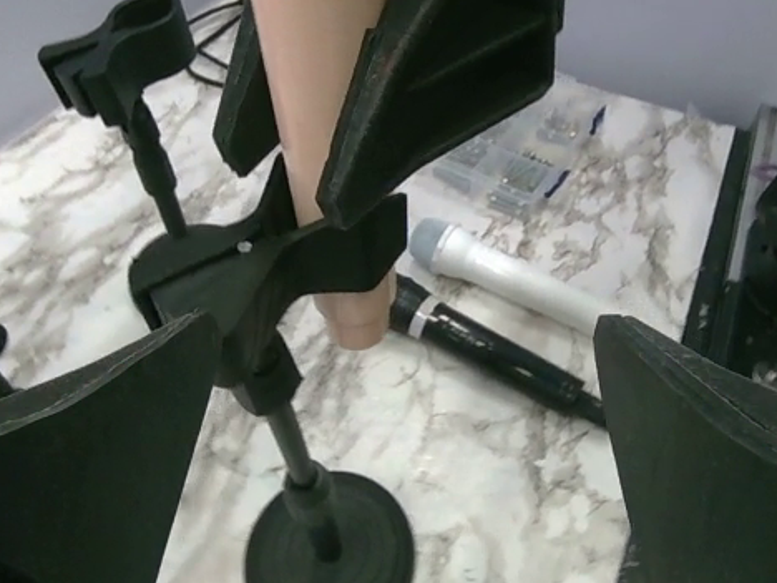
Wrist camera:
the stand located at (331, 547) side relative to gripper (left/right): left
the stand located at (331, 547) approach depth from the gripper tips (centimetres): 3.3
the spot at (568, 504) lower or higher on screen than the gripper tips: lower
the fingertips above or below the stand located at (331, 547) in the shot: above
